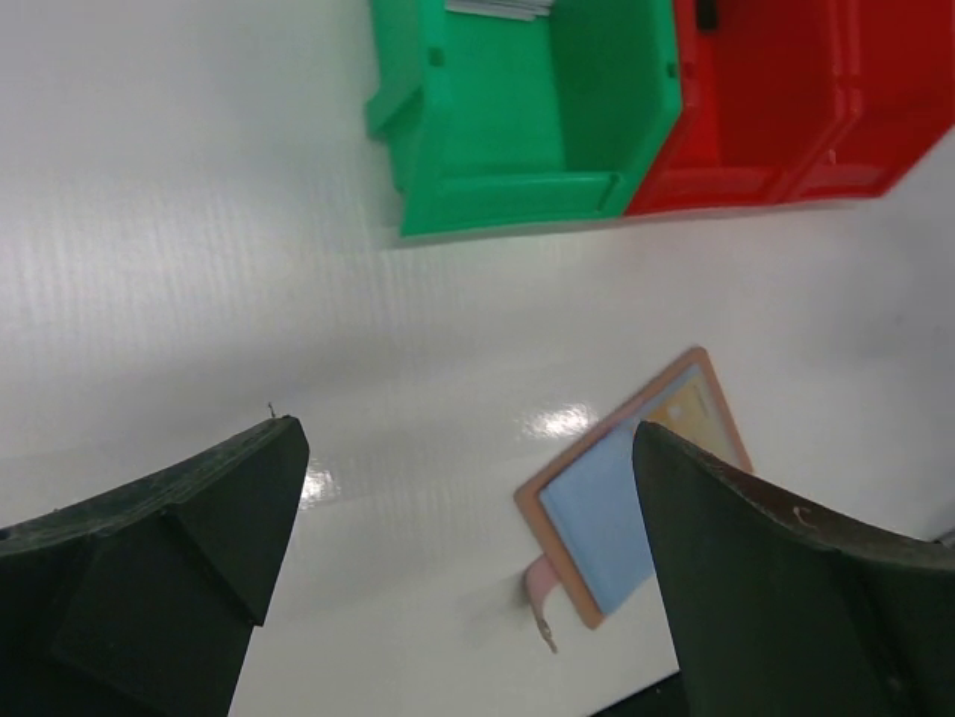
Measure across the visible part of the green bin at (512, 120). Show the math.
Physical size ≈ 13.8 cm
Edges: (367, 118), (676, 118)
Size in the image = 676 - 367 = 309 px
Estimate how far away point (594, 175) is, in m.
0.276
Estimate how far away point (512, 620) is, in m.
0.323
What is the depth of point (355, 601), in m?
0.283
